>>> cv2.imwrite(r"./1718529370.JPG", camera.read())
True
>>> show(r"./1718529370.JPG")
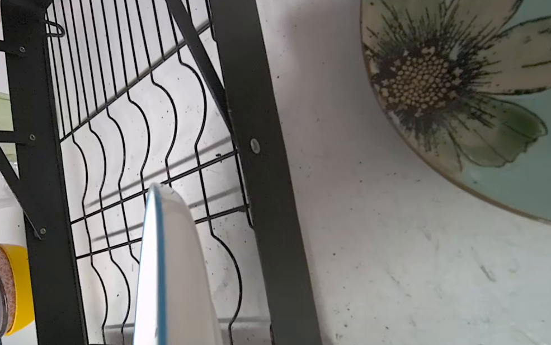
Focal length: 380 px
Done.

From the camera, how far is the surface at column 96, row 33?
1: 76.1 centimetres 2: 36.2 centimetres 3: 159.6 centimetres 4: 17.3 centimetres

2

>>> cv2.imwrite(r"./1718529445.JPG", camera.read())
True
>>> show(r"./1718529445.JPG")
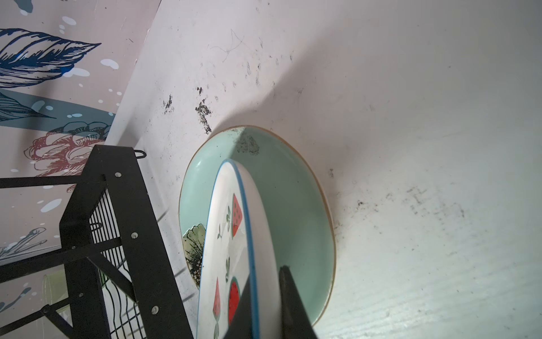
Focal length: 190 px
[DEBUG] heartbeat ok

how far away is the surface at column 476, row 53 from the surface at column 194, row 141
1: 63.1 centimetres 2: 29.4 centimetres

2

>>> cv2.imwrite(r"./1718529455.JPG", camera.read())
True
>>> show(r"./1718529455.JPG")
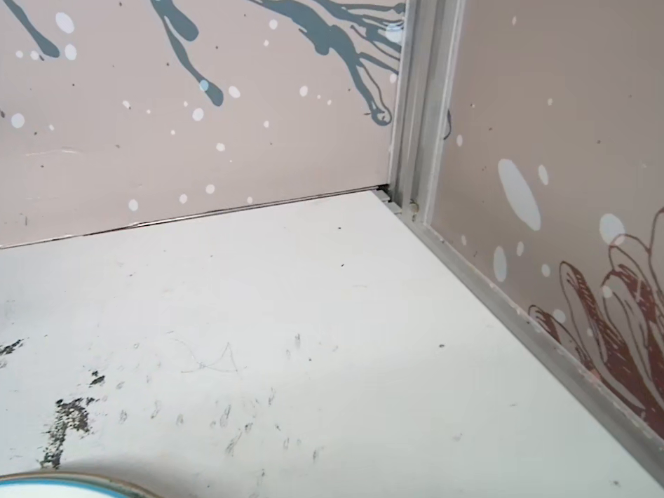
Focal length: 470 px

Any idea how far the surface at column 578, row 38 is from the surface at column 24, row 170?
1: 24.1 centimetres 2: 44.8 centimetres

2

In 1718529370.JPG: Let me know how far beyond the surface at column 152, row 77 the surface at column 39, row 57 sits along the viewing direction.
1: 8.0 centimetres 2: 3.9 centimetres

1

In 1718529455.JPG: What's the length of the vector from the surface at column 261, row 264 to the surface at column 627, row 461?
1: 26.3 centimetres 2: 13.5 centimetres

1

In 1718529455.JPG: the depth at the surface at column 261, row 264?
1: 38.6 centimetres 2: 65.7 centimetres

1

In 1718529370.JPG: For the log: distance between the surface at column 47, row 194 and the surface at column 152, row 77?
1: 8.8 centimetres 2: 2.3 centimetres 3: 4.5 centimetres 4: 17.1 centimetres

4

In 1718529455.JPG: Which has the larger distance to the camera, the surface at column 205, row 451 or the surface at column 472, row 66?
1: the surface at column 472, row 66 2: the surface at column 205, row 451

1

